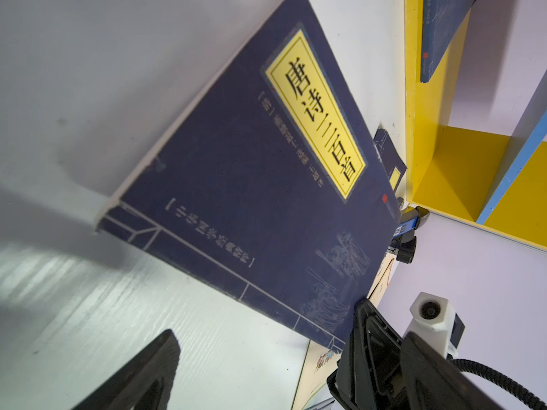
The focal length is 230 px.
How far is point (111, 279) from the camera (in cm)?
9.9
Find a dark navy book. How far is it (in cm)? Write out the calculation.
Position in the image: (256, 198)
Endpoints: (217, 289), (336, 62)
Size in pixels = √((336 - 217)² + (289 - 62)²) = 256 px
Real size ≈ 12.5 cm
Depth = focal length · real size / size in pixels = 230 · 12.5 / 256 = 11.2 cm
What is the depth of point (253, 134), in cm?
9.9
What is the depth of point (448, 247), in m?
0.819
